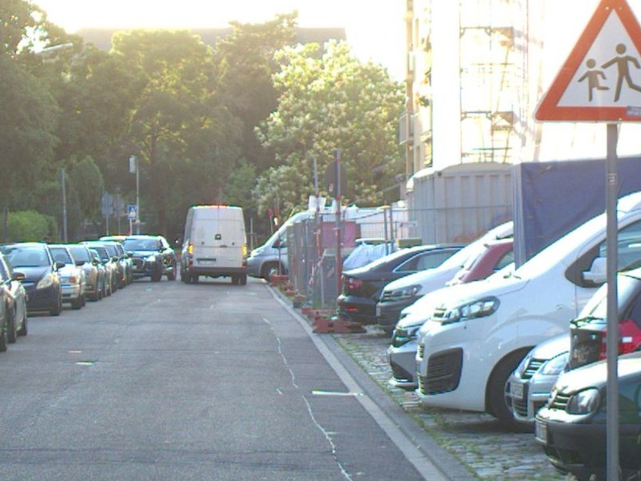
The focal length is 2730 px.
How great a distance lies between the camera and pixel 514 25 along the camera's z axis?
65166 millimetres

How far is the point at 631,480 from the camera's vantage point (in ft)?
49.6

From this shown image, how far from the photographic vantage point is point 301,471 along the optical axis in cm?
1899

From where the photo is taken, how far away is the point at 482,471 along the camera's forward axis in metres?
19.2

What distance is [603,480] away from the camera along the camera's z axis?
15.5 m

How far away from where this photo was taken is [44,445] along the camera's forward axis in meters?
20.6

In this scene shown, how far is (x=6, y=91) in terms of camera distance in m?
76.7

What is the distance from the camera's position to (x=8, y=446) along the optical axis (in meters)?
20.5

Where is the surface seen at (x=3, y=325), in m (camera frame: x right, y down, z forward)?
(-4.05, 1.08, 34.81)

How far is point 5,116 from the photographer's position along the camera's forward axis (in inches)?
3017

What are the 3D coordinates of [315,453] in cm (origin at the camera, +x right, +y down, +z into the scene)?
(-3, 160, 2064)
